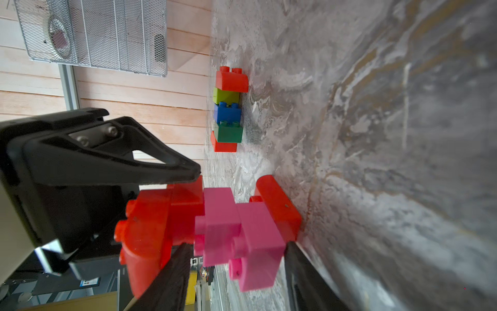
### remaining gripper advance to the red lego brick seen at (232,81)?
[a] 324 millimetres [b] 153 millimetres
b

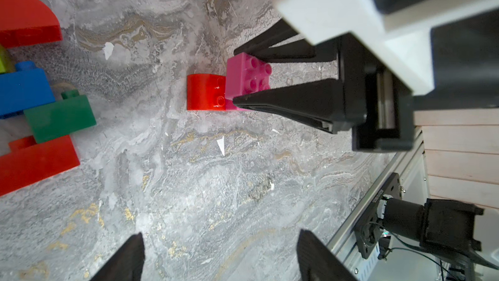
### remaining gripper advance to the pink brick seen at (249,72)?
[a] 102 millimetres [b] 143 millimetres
a

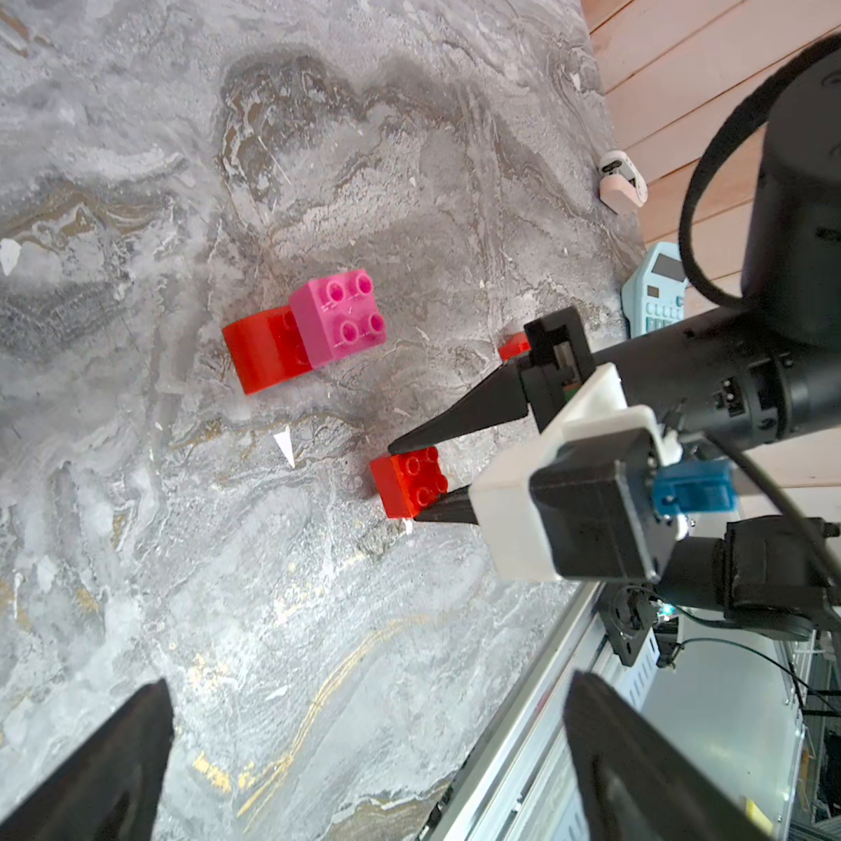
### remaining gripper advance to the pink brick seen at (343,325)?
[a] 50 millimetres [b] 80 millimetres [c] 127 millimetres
c

